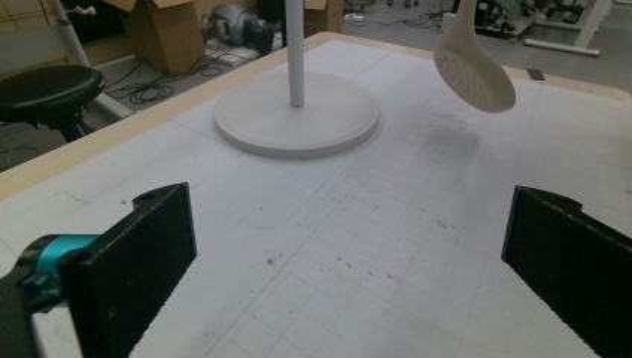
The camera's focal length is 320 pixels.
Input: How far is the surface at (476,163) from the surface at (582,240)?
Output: They're about 12in apart.
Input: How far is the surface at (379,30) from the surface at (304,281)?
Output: They're about 118in apart.
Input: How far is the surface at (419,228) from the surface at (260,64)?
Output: They're about 17in apart.
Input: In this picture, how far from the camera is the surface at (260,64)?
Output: Somewhere near 22in.
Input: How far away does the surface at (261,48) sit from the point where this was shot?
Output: About 92in.
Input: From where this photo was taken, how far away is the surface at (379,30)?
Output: It's 112in away.
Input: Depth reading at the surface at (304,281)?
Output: I'd say 9in.
